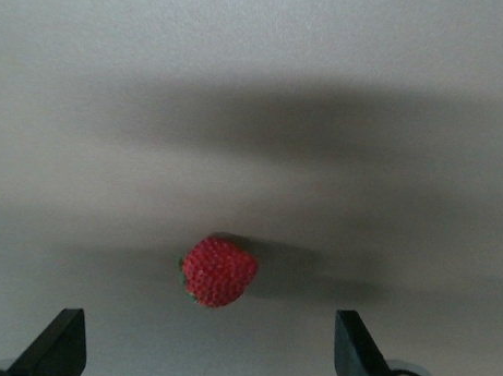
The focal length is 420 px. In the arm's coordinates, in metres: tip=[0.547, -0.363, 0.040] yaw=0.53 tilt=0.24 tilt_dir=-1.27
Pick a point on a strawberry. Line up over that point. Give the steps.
Strawberry: pixel (218, 269)
Going straight down, the gripper lands at: (217, 285)
Offset right in the image ≈ 0.001 m
Offset up in the image ≈ 0.006 m
Image right, in the arm's axes = (cos(yaw), sin(yaw)) = (cos(0.53), sin(0.53)) = (0.863, 0.506)
Image up, in the arm's axes = (-sin(yaw), cos(yaw)) = (-0.506, 0.863)
Move = offset right * image right + offset up * image up = 0.001 * (0.863, 0.506) + 0.006 * (-0.506, 0.863) = (-0.002, 0.006) m
New position = tip + move = (0.547, -0.363) + (-0.002, 0.006) = (0.545, -0.357) m
Length of the move = sqrt((-0.002)^2 + 0.006^2) = 0.006 m
Lined up already (within 0.02 m)? 0.006 < 0.02, so yes
